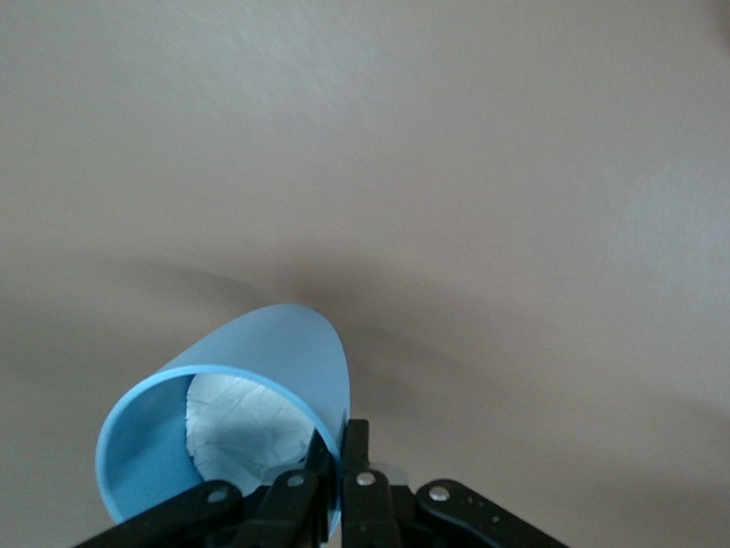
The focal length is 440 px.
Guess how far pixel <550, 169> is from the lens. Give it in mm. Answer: I'd say 264 mm.
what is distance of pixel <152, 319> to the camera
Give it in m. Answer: 0.260 m or so.
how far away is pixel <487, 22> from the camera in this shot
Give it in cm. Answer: Pixel <487, 22> sits about 23.9 cm away.
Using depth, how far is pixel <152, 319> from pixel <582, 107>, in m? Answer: Estimated: 0.282 m.
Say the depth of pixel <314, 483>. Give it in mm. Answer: Depth: 117 mm.
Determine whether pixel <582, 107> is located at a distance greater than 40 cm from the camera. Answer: nope
